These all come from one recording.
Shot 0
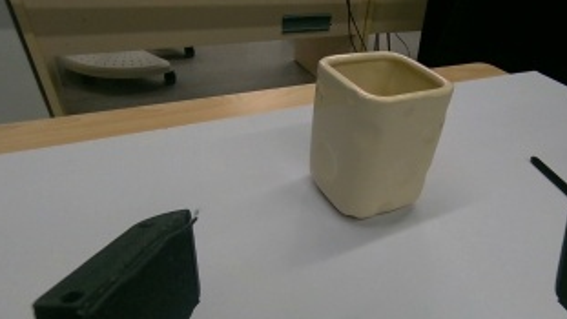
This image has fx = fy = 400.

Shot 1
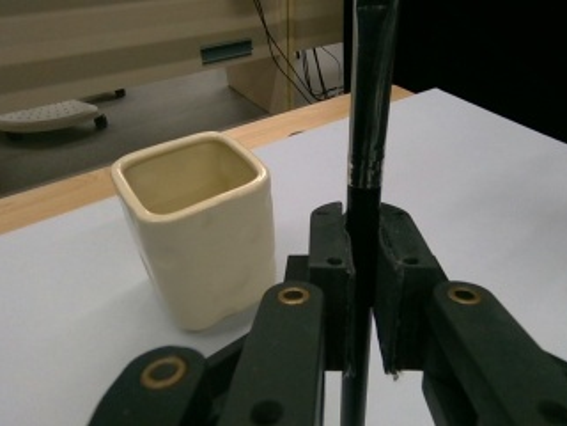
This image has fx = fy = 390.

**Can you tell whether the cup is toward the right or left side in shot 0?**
right

